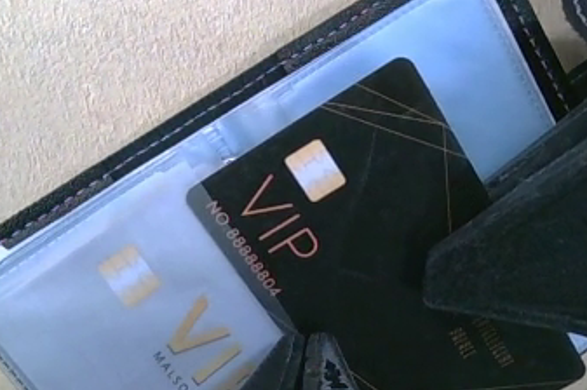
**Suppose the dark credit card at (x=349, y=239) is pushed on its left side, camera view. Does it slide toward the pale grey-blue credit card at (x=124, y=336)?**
no

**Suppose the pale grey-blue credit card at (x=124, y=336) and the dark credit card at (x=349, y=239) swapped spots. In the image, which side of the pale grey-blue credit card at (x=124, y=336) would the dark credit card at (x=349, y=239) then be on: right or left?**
left

